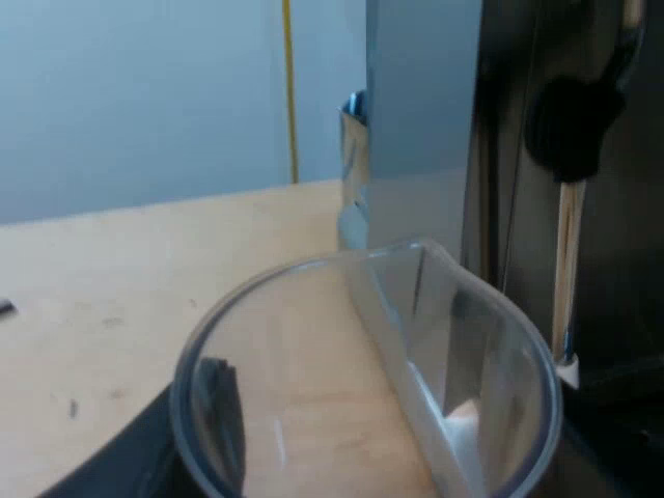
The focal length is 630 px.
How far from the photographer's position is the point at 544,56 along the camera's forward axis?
7.03 inches

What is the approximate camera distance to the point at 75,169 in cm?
86.4

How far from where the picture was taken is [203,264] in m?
0.436

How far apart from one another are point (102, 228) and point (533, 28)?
38.0 cm

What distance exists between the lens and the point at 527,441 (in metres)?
0.095

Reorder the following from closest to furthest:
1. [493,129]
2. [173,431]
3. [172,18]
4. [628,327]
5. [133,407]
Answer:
[173,431], [493,129], [628,327], [133,407], [172,18]

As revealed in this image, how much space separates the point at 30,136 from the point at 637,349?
0.801 m

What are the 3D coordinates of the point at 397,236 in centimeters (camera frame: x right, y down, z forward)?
(2.6, -1.3, 28.7)

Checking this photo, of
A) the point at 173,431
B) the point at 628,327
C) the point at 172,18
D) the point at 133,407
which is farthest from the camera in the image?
the point at 172,18

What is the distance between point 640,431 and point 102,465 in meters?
0.223

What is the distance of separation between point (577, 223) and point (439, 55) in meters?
0.074

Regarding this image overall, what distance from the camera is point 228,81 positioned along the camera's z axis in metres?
0.869

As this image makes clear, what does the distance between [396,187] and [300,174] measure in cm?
68.5

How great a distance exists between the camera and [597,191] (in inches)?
8.54

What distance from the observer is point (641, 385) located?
0.264 meters

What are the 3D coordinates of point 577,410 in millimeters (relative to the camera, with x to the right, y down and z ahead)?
(34, 21, 91)

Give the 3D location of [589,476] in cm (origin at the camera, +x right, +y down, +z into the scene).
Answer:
(3.0, 2.5, 7.5)

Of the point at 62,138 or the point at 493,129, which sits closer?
the point at 493,129

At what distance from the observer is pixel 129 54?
824 mm

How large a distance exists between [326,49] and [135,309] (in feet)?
1.967

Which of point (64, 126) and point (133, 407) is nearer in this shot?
point (133, 407)

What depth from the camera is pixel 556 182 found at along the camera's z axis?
0.192 meters

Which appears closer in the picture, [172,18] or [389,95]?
[389,95]
